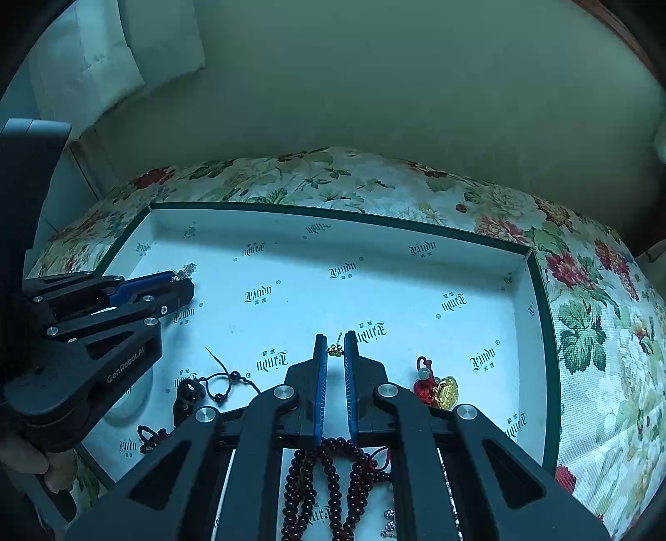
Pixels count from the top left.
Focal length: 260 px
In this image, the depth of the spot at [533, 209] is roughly 0.24 metres.
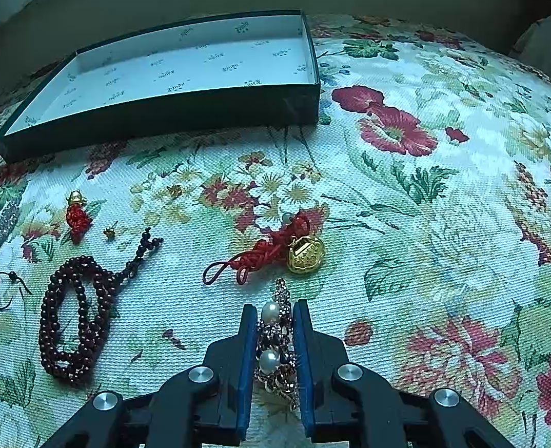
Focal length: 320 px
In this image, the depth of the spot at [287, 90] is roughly 0.20 metres.
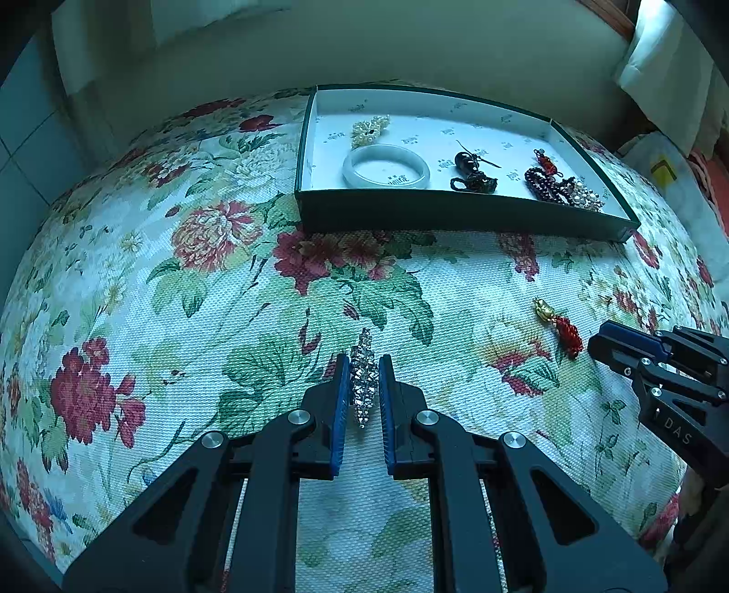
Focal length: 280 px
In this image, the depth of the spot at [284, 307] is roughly 0.15 metres.
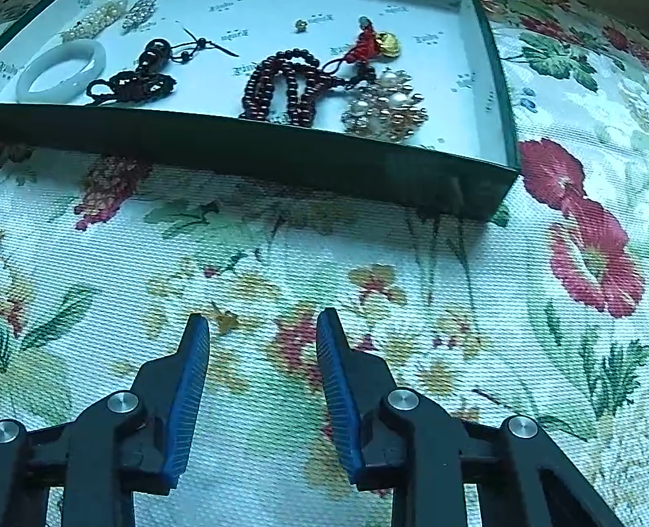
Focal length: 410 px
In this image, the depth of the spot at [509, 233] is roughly 0.16 metres.
